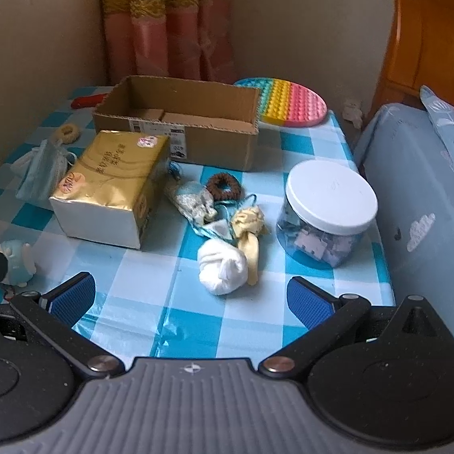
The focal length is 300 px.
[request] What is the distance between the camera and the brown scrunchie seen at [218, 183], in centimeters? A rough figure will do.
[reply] Roughly 37 cm
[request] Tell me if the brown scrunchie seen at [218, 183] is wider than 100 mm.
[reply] No
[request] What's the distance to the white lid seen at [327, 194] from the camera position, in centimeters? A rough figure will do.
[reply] Roughly 27 cm
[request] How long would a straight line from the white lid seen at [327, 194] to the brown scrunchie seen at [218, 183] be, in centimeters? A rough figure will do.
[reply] Roughly 14 cm
